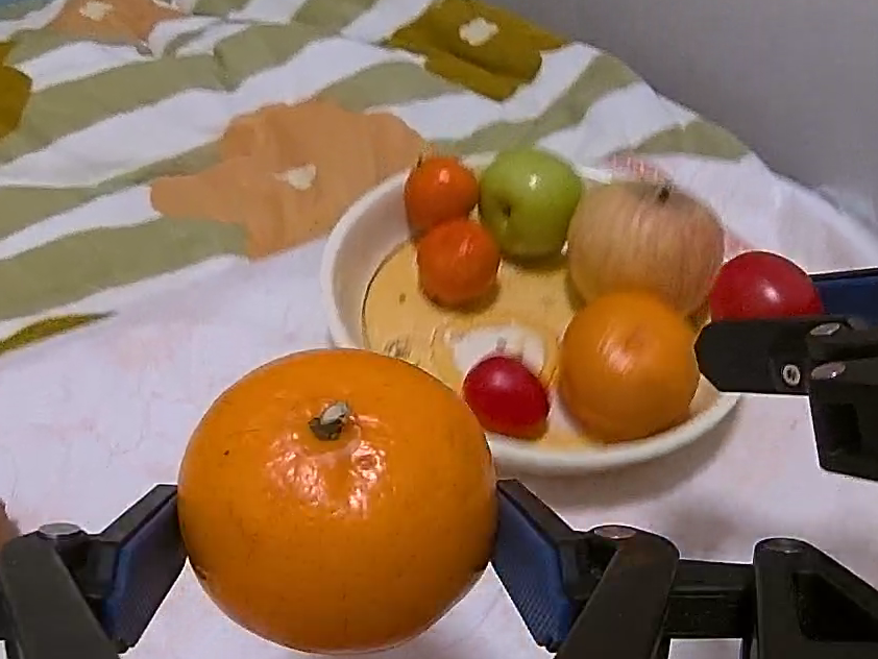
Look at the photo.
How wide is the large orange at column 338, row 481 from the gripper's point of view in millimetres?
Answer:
About 55 millimeters.
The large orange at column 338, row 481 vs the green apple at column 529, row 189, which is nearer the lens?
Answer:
The large orange.
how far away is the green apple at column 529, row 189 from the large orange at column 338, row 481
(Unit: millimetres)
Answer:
About 267 millimeters.
